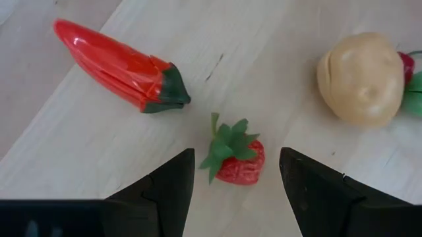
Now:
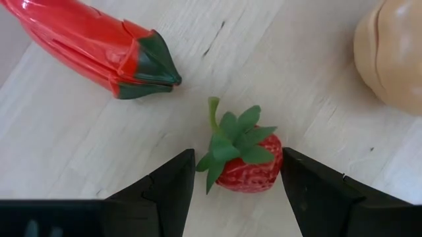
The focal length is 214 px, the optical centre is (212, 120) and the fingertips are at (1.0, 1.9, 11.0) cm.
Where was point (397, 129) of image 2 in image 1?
[351, 137]
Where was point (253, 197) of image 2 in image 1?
[244, 188]
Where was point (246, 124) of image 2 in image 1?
[238, 132]
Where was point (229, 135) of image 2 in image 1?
[225, 140]
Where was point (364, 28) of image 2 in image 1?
[322, 66]
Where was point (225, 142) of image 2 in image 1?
[223, 144]
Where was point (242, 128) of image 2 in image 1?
[234, 135]
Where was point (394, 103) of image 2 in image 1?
[347, 118]
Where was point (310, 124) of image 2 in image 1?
[287, 133]
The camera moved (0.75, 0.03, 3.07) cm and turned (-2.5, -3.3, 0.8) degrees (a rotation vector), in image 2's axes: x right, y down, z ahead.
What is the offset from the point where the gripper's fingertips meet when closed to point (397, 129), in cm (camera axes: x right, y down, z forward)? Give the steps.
In image 1: (351, 137)
Lens distortion: small
Without the rotation = (351, 137) rotated by (2.5, 3.3, -0.8) degrees = (369, 126)
Shift in x = 369 − 397 = -28 px
Pixels from centre = 369 − 212 = 157 px
Depth = (focal length × move right − pixels from centre × move ahead) ÷ shift = (214 × 0.75 − 157 × 3.07) ÷ (-28) = (160.5 − 481.99) ÷ (-28) = -321.49 ÷ (-28) = 11.5 cm
Right of the camera ≈ 10.1 cm
Down from the camera ≈ 0.5 cm
Offset = (right, down, depth) − fingertips = (10.1, 0.5, 11.5) − (1.0, 1.9, 11.0) = (9.1, -1.4, 0.5) cm
Is that point where the fingertips would close? no
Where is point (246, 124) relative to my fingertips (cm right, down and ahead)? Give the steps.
In image 1: (238, 132)
Lens distortion: small
Without the rotation = (238, 132) rotated by (2.5, 3.3, -0.8) degrees = (251, 122)
Shift in x = 251 − 246 = 5 px, too small to triangulate
Estimated depth ≈ 9.4 cm
Right of the camera = (x − centre x) × depth ÷ focal length = (246 − 212) × 9.4 ÷ 214 = 1.5 cm
Down from the camera = (y − centre y) × depth ÷ focal length = (124 − 120) × 9.4 ÷ 214 = 0.2 cm
Offset = (right, down, depth) − fingertips = (1.5, 0.2, 9.4) − (1.0, 1.9, 11.0) = (0.5, -1.7, -1.6) cm
Is that point where the fingertips would close? no
